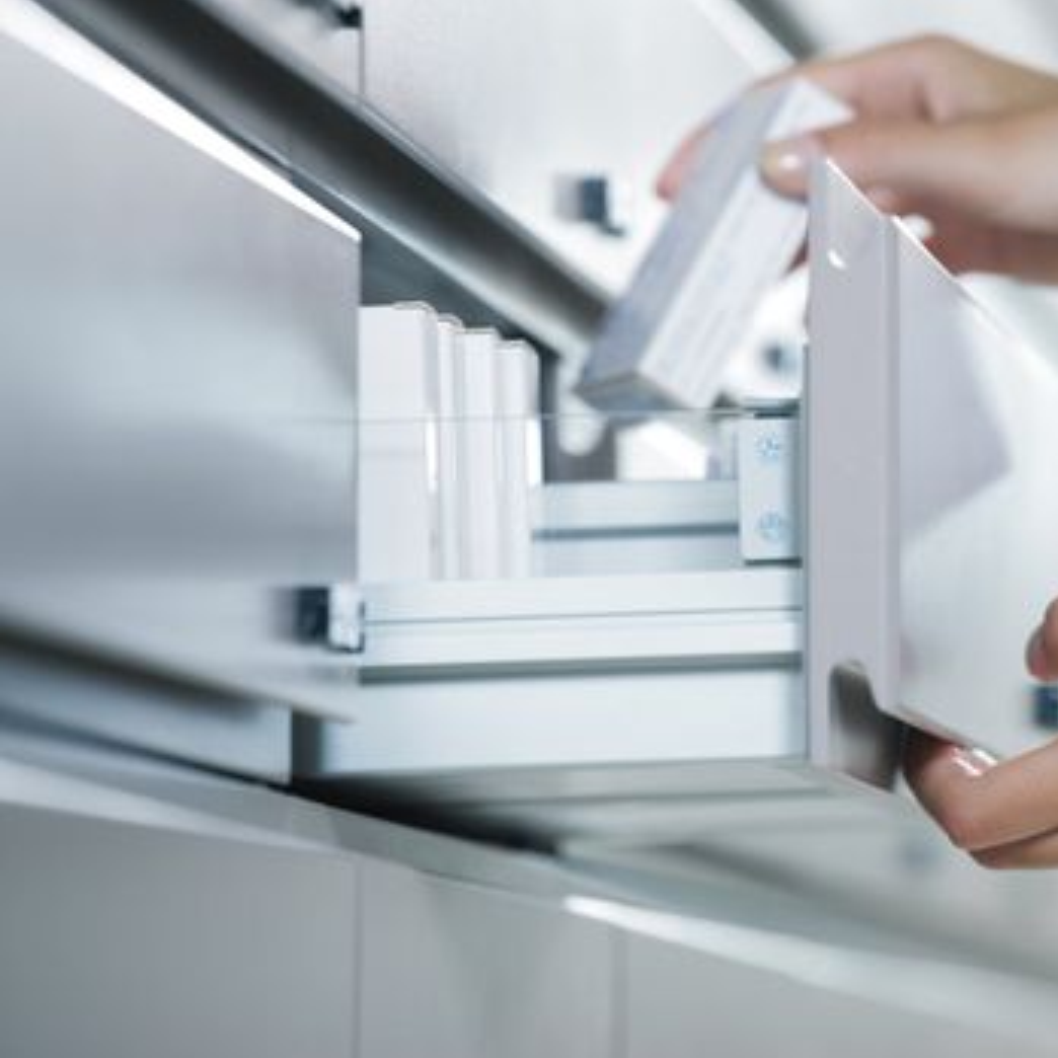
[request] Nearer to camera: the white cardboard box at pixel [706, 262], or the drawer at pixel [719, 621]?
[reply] the drawer
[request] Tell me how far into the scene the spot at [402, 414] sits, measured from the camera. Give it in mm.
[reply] 1223 mm
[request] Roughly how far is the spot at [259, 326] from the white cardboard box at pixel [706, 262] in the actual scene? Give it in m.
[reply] 0.323 m
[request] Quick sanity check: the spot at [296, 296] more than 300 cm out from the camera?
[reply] no
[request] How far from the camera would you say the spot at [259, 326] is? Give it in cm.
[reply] 113.7 cm
